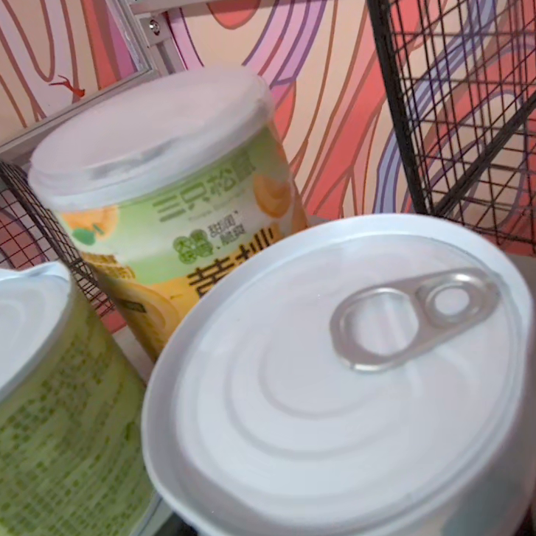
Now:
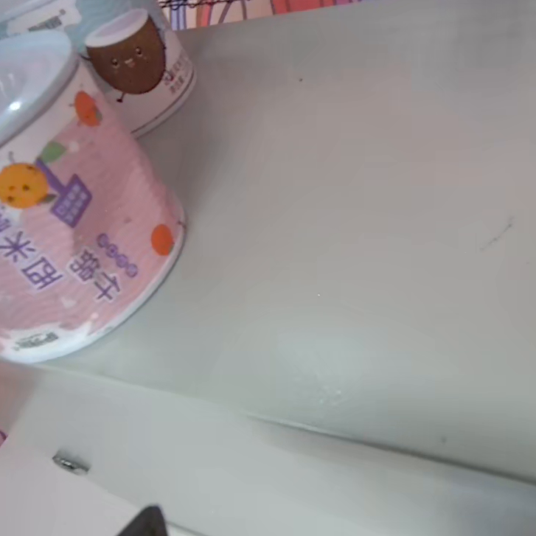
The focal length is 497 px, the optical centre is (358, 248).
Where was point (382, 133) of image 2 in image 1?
out of view
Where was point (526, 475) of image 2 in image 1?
out of view
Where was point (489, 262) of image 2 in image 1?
out of view
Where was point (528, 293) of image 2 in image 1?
out of view
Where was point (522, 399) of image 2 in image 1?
out of view
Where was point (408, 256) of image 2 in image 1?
out of view
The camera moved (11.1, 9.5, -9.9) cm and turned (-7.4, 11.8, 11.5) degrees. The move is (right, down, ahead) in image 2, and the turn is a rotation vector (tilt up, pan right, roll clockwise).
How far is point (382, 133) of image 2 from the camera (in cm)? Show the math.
Same point in image 1: out of view, so can't triangulate
Depth by eye ≈ 17.8 cm
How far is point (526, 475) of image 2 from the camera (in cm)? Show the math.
Same point in image 1: out of view, so can't triangulate
Depth by eye ≈ 9.6 cm
